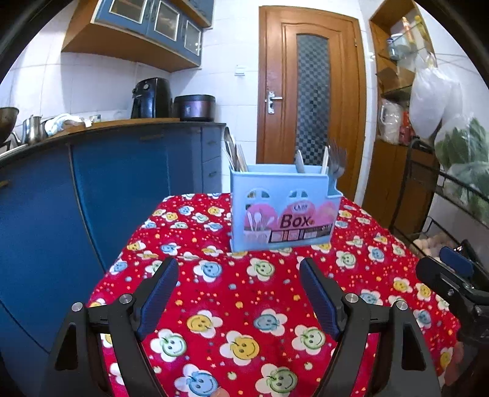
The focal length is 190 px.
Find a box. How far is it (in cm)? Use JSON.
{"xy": [281, 207], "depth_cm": 27.3}
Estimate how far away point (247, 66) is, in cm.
118.2
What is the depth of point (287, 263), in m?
0.270
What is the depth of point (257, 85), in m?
1.238
